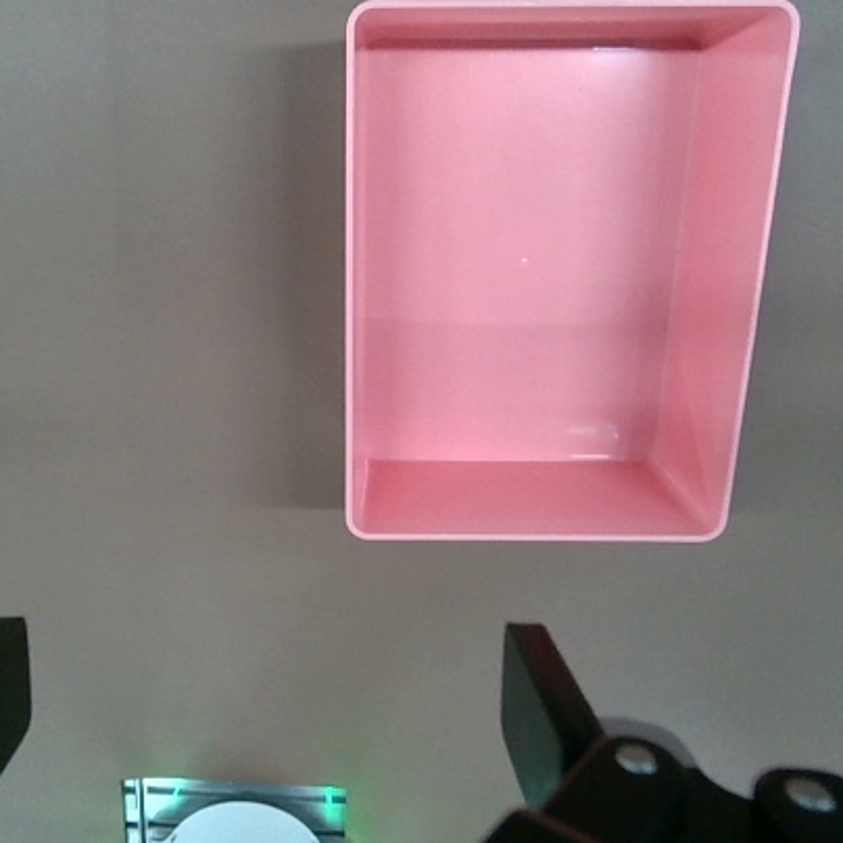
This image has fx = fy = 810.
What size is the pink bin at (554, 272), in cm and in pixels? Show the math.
Actual span ≈ 32.2 cm
Edge pixels: (571, 1), (571, 539)
Span in the image = 539 − 1 = 538 px
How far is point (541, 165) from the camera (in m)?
0.544
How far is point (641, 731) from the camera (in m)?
0.666
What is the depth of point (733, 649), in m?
0.642
